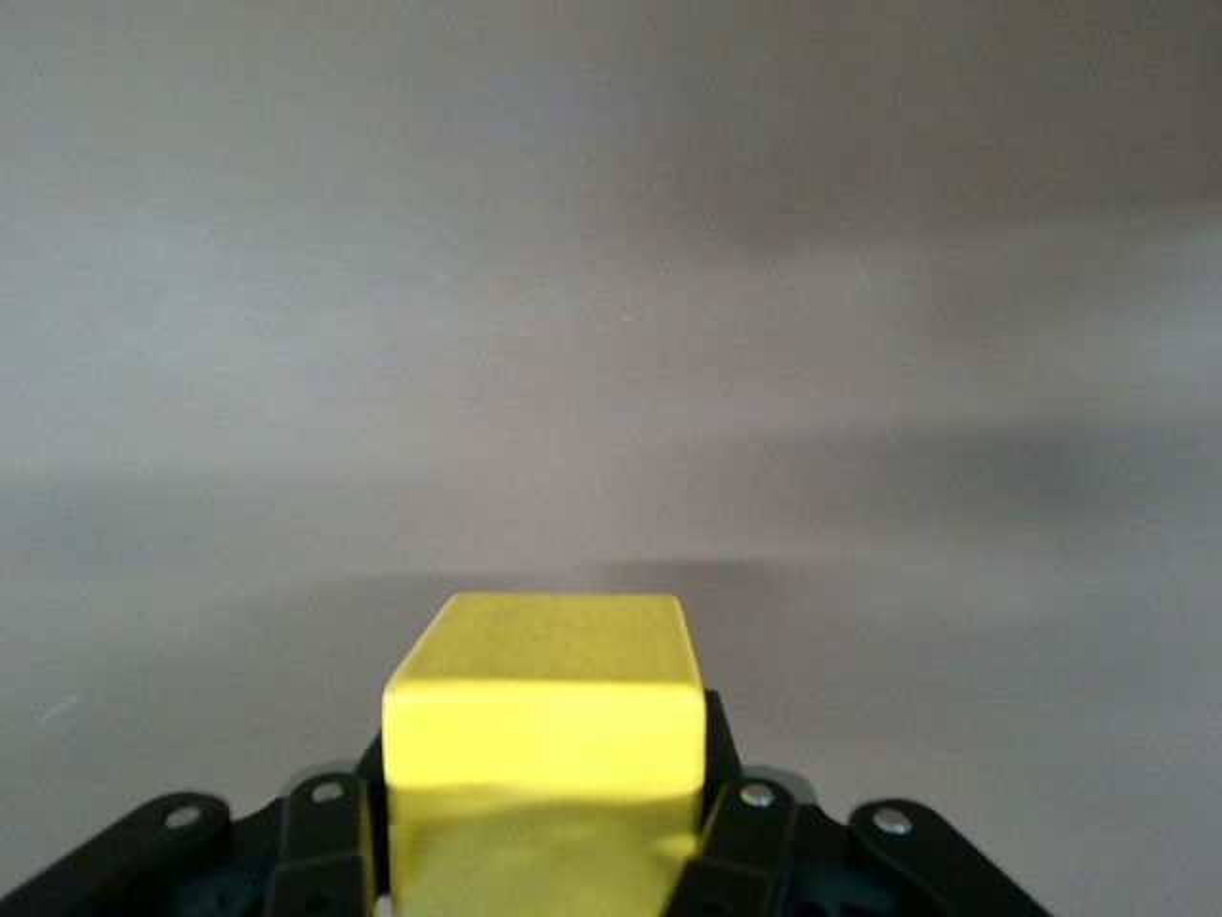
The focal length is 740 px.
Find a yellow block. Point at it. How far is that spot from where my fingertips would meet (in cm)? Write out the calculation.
Where the fingertips would meet: pixel (567, 730), depth ≈ 16.4 cm
Yellow block: pixel (545, 715), depth ≈ 12.0 cm
Ahead = object depth - fingertip depth = 12.0 - 16.4 = -4.4 cm
Right of the fingertips ≈ -0.1 cm
Down from the fingertips ≈ -1.8 cm
Straight-line distance = √(ahead² + right² + down²) = √((-4.4)² + (-0.1)² + (-1.8)²) = 4.8 cm
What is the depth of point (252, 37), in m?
0.217
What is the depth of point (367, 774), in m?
0.124
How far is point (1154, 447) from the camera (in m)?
0.230
